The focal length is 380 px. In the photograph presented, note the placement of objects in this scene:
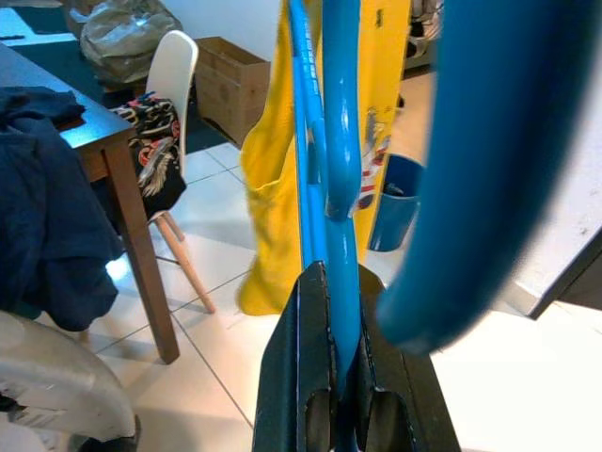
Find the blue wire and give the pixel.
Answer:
(340, 282)

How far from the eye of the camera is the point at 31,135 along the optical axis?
1.546ft

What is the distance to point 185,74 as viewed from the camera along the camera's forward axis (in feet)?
2.73

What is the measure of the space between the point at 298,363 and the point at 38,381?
1.910 ft

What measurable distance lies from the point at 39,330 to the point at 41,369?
52 millimetres

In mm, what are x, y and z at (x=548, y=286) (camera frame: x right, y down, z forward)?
(722, 187, 1106)

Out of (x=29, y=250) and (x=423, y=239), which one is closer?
(x=423, y=239)

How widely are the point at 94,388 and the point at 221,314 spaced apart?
22.47 inches

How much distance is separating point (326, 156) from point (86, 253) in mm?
549

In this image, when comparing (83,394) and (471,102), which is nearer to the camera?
(471,102)

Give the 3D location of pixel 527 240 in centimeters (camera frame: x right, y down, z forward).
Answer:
(3.0, 0.2, 5.0)

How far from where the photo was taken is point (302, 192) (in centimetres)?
13.4

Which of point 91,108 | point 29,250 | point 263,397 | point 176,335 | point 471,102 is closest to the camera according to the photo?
point 471,102

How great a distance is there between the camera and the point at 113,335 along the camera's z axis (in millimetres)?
1061

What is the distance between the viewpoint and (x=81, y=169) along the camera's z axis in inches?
20.39

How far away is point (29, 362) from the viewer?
1.606 feet

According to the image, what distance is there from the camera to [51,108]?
552 millimetres

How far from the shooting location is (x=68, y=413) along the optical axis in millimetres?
576
